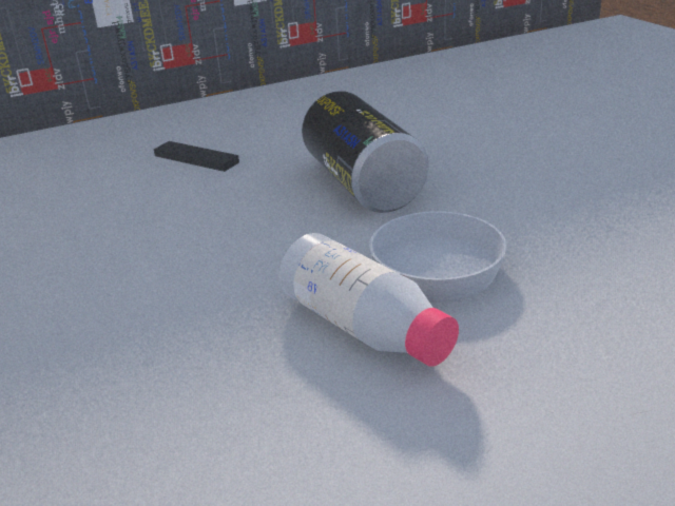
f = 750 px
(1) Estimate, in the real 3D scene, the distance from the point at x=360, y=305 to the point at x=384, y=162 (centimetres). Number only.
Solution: 17.5
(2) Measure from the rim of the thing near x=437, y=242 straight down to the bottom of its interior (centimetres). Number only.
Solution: 1.8
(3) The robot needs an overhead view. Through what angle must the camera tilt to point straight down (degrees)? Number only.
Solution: 59
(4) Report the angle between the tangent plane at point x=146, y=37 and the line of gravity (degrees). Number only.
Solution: 0
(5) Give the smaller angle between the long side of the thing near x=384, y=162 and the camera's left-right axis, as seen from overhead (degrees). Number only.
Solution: 68
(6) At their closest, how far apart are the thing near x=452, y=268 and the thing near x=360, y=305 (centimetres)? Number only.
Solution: 1.2
